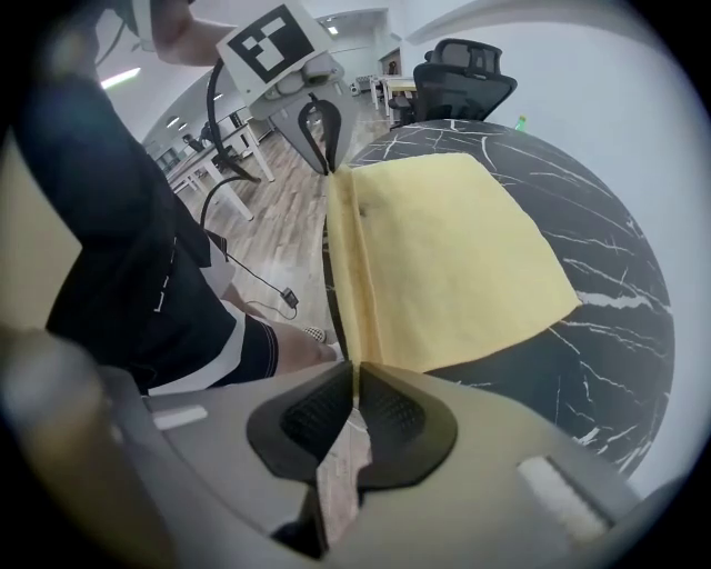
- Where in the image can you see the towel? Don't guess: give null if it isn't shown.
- 446,255
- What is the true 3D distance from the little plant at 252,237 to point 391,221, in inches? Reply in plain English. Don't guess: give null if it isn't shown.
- null
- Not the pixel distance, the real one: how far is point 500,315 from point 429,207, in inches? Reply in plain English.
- approx 5.1 inches
